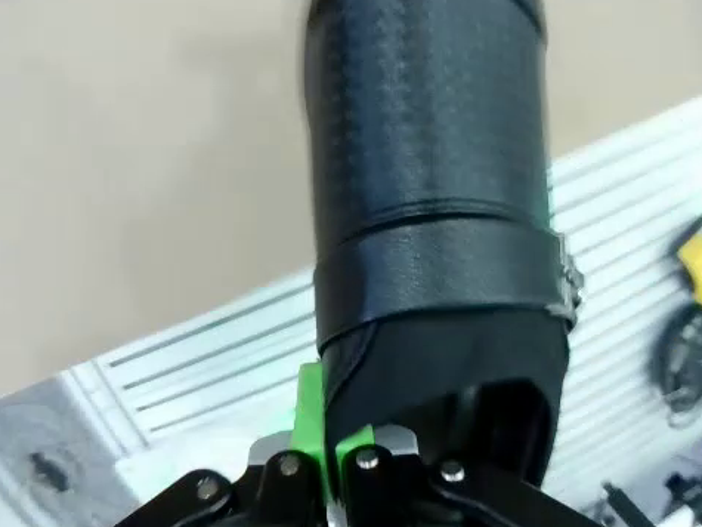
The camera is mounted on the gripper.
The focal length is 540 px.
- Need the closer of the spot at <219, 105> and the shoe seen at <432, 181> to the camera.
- The shoe seen at <432, 181>.
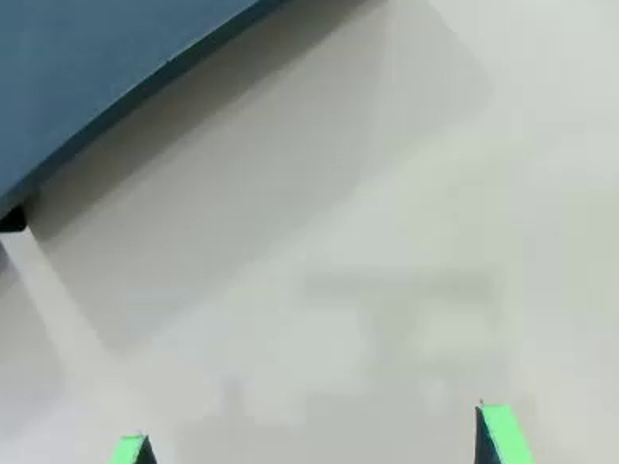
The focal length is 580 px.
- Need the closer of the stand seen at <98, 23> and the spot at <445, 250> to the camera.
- The stand seen at <98, 23>.
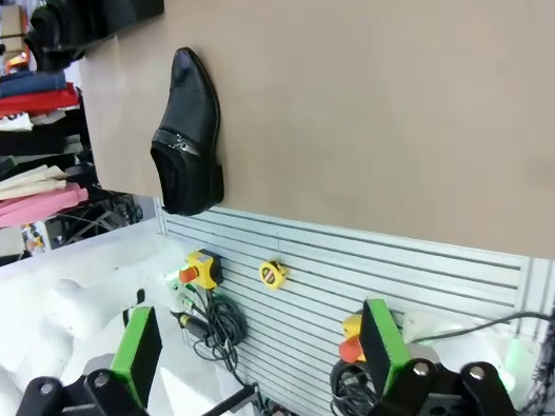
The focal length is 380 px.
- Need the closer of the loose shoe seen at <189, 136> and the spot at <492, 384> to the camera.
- The spot at <492, 384>.
